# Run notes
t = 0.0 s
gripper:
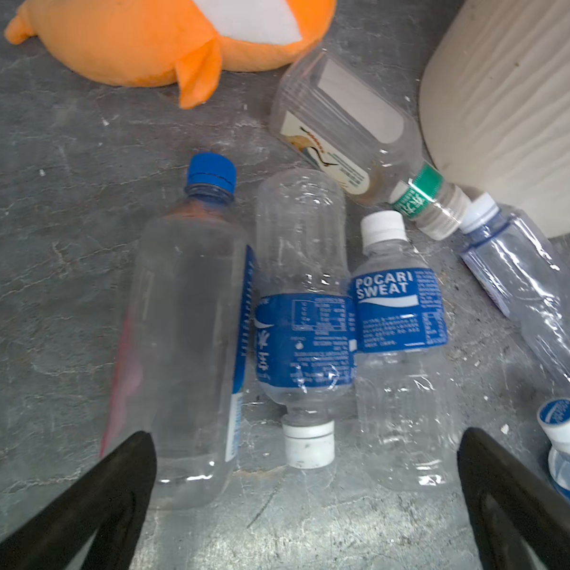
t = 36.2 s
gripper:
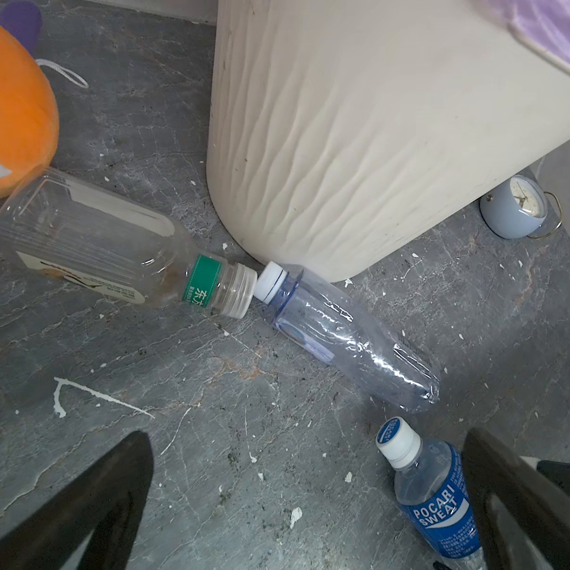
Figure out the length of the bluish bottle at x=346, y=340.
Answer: around 182 mm
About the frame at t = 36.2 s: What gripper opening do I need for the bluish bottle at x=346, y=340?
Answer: around 53 mm
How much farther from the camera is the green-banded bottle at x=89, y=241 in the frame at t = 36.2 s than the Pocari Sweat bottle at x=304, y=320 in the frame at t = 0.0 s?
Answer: 31 mm
